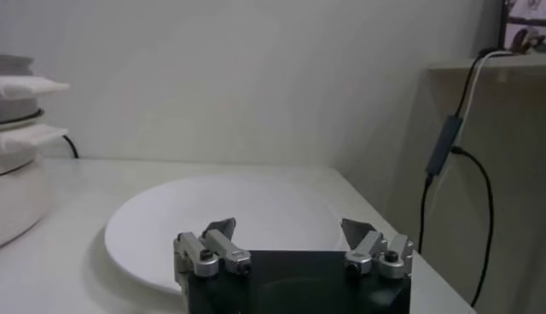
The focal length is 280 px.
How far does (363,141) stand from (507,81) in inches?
12.96

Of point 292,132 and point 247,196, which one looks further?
point 292,132

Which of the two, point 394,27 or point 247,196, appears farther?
point 394,27

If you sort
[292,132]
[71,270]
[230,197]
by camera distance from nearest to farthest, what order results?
[71,270] < [230,197] < [292,132]

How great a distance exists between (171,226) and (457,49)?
787 millimetres

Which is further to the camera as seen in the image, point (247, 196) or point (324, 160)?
point (324, 160)

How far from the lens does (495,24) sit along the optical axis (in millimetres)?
704

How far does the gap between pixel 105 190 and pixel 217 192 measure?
0.20 metres

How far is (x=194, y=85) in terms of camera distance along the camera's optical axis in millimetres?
645

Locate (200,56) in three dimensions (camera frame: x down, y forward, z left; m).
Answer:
(-0.229, 0.629, 0.170)

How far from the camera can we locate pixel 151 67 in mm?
621

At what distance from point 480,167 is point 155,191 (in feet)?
2.07

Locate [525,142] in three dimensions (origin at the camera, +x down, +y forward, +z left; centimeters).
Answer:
(-3.6, 61.0, -55.0)

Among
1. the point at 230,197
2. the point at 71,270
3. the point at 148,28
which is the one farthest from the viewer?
the point at 148,28

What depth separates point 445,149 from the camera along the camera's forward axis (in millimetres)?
575

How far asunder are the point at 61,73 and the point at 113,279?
525mm

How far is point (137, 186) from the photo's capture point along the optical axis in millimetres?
533

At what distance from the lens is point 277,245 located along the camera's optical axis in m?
0.38

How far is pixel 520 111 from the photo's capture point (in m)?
0.61

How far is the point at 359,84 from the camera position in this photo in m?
0.70

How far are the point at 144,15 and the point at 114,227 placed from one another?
0.47 m

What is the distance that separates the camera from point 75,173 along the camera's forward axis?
1.874 feet

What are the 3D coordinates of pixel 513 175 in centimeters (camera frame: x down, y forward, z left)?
(3.9, 63.9, -54.7)
